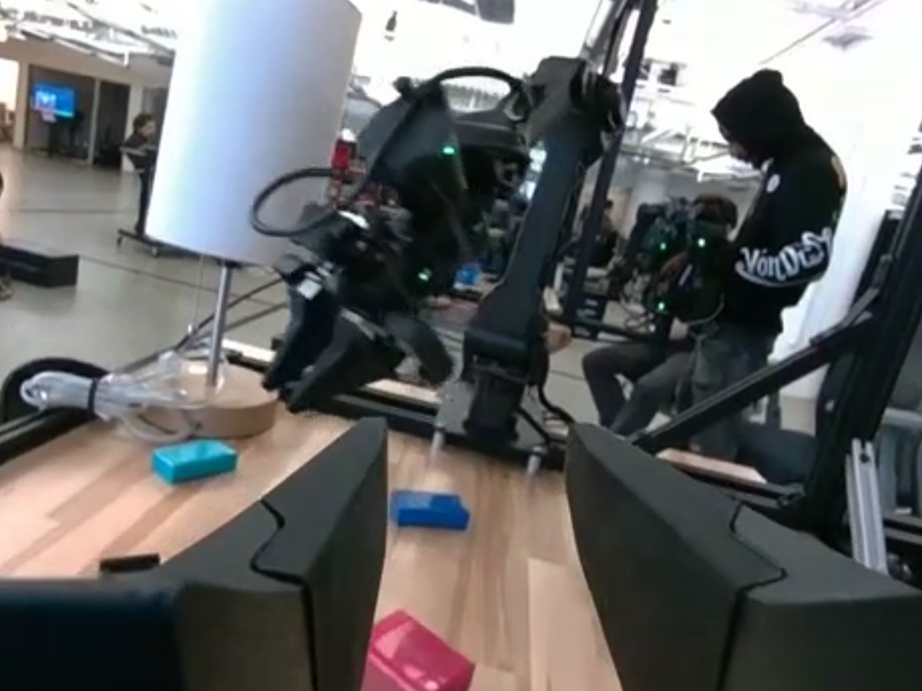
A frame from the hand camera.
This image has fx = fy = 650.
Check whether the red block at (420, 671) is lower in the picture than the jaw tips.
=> yes
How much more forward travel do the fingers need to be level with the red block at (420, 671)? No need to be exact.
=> 16 centimeters
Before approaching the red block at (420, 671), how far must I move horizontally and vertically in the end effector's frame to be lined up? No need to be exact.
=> left 1 centimeter, down 22 centimeters
